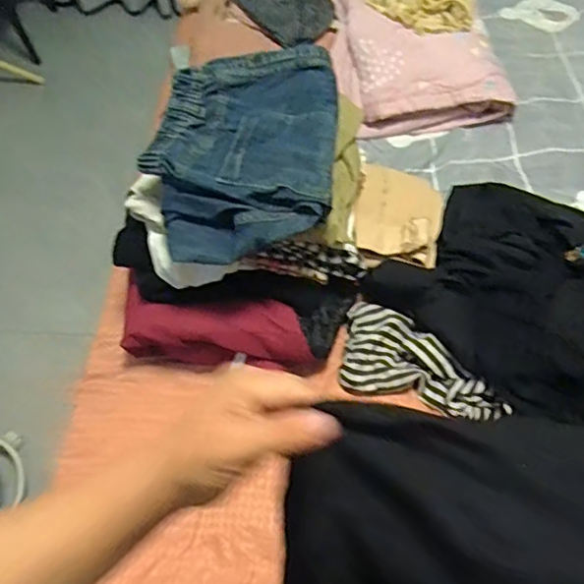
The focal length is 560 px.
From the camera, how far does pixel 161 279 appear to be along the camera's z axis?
809 mm

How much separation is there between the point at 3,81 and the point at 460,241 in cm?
189.8

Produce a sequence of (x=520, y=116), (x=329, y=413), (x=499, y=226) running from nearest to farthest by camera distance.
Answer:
(x=329, y=413) < (x=499, y=226) < (x=520, y=116)

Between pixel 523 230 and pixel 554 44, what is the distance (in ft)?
2.033

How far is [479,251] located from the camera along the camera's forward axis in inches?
35.72

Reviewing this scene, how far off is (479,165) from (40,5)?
2066 mm

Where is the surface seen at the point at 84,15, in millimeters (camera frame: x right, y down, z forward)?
(-873, -1162, 2334)

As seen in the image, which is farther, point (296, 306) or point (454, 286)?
point (296, 306)

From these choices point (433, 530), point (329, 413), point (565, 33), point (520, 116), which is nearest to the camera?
point (433, 530)

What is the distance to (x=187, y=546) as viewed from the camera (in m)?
0.761

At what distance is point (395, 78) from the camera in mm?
1104

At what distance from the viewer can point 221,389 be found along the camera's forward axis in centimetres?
33.5

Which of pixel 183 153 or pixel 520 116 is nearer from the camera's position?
pixel 183 153

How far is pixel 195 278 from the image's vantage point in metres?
0.817

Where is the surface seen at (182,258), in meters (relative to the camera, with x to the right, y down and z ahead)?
(-0.145, -0.045, 0.736)

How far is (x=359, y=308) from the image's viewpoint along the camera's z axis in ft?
2.929

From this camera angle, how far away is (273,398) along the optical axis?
31.9 cm

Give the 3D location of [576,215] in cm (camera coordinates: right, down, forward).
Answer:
(47.9, -12.8, 93.6)

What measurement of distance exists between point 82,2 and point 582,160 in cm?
209.6

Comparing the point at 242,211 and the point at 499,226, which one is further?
the point at 499,226

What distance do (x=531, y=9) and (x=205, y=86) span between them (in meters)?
0.987

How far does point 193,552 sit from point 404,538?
0.571 m

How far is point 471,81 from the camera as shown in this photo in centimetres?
109.6
